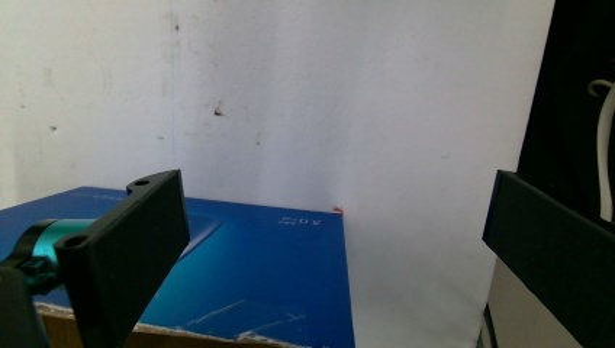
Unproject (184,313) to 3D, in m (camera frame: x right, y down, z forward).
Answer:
(-0.053, 0.060, 0.135)

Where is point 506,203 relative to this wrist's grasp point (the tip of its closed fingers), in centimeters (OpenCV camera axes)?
(4.8, 0.1, -2.3)

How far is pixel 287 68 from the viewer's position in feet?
0.85

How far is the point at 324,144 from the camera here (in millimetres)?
271

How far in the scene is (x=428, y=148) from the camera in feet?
0.87

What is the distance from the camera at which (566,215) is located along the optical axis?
0.07 m

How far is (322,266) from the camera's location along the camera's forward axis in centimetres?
18.7

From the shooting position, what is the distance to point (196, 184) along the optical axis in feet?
0.94

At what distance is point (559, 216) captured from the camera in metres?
0.07

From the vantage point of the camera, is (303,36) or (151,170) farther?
(151,170)

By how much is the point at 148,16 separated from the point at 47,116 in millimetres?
131

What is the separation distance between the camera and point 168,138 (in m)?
0.28

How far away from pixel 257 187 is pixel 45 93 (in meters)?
0.20

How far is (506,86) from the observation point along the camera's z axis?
0.25m

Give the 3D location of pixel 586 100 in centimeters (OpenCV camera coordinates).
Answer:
(30.0, -7.9, 33.6)

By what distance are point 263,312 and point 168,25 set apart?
23.8 cm

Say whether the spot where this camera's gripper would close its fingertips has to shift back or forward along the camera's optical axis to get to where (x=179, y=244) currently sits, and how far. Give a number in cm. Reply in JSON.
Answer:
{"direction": "back", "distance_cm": 1.9}

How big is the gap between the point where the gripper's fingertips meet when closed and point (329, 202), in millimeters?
169

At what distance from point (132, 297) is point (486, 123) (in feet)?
0.90

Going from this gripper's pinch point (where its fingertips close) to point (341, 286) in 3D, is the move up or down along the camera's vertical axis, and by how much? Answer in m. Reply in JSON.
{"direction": "down", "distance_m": 0.053}

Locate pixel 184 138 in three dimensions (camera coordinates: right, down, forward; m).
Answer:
(-0.108, -0.031, 0.277)

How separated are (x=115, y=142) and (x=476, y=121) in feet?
1.03

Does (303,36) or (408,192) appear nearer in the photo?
(303,36)

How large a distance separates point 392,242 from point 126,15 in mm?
299

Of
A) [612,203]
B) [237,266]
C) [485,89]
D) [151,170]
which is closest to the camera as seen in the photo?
[237,266]

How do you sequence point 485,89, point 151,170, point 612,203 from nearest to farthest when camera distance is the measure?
point 485,89 < point 151,170 < point 612,203
